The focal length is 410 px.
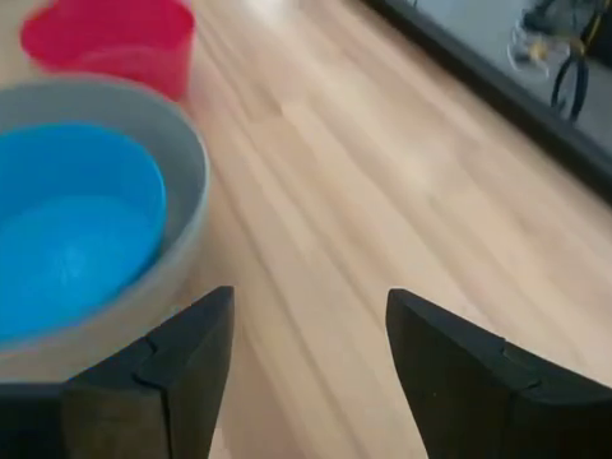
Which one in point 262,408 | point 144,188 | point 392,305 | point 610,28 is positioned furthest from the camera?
point 610,28

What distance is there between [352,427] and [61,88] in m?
0.229

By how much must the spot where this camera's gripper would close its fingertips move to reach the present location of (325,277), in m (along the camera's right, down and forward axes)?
(0.007, 0.007, 0.117)

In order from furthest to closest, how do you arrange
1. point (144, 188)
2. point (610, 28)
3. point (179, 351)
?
point (610, 28), point (144, 188), point (179, 351)

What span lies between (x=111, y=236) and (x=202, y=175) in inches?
2.65

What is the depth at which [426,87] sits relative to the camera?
1.130ft

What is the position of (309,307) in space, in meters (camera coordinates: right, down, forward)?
(0.001, 0.041, 0.215)

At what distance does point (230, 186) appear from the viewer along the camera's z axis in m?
0.259

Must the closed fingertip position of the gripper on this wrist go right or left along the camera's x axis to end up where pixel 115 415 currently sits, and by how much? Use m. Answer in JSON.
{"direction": "left", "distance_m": 0.024}

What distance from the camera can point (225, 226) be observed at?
9.45 inches

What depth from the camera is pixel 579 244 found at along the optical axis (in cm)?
26.0

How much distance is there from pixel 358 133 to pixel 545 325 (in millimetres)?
168

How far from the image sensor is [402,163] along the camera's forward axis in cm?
28.7

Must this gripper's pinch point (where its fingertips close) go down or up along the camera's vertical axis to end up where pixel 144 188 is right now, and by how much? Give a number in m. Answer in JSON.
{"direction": "up", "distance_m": 0.040}

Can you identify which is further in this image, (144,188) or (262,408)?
(144,188)

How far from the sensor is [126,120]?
0.226 metres

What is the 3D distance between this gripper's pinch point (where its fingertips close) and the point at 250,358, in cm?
10.0

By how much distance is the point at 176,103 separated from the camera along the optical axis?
1.000ft

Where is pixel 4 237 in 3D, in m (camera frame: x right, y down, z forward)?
(-0.162, 0.004, 0.210)

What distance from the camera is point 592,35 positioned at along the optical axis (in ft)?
6.523

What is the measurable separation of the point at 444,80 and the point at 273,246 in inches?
8.79

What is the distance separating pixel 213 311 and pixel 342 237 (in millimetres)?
164

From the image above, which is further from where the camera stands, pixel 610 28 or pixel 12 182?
pixel 610 28

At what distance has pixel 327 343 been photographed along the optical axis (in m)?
0.204

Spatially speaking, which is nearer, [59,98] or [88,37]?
[59,98]

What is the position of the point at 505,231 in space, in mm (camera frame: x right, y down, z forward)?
(122, 1, 260)

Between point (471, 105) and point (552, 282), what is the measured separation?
0.522 feet
